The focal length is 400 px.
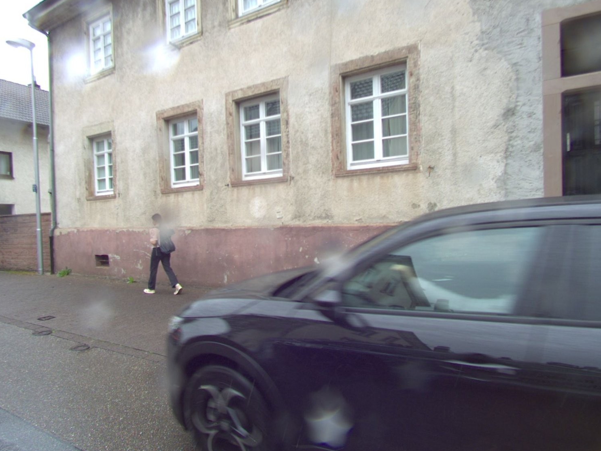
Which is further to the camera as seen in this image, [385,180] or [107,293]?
[107,293]

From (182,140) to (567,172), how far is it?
7.20 m

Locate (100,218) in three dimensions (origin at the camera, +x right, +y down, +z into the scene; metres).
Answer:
(-4.92, -0.17, 9.57)

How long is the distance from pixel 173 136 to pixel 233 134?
1821 mm

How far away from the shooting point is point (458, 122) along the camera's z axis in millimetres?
5530

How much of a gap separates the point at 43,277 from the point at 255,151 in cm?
710

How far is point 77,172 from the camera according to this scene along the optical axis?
32.9ft

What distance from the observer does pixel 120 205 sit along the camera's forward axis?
913cm

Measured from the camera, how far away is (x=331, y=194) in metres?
6.47

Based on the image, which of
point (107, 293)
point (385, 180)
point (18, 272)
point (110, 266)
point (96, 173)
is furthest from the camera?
point (18, 272)

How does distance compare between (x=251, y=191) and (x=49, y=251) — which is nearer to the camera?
(x=251, y=191)

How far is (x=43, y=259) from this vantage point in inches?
431

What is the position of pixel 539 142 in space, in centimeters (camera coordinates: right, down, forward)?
(285, -97, 512)

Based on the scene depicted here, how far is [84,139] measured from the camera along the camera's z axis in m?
9.79

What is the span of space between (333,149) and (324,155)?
0.18 m

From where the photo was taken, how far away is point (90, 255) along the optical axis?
9741 millimetres

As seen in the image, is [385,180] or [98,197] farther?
[98,197]

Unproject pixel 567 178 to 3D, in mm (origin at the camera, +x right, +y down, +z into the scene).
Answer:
(3088, -530, 5003)

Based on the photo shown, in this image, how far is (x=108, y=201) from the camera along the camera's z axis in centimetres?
941

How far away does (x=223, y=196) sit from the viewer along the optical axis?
756 cm

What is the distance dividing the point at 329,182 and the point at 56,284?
712 cm

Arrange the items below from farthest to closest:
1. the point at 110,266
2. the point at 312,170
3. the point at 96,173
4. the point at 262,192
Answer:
1. the point at 96,173
2. the point at 110,266
3. the point at 262,192
4. the point at 312,170

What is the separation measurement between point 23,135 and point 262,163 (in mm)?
18047
